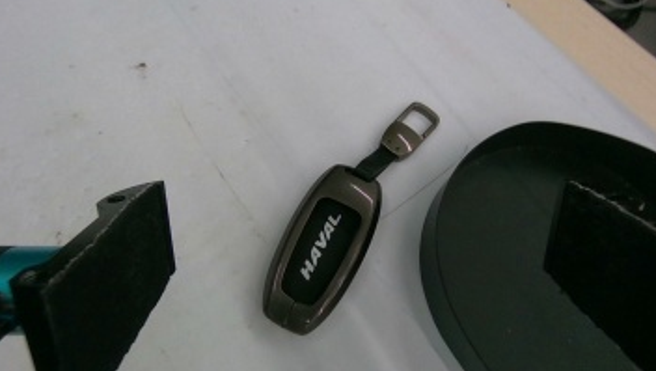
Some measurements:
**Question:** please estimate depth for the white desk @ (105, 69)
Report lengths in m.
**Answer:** 0.249m.

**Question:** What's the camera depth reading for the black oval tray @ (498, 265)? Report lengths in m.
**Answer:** 0.219m.

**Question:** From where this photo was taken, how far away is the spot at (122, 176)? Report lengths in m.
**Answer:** 0.221m.

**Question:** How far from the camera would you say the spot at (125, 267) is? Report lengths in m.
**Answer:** 0.072m.

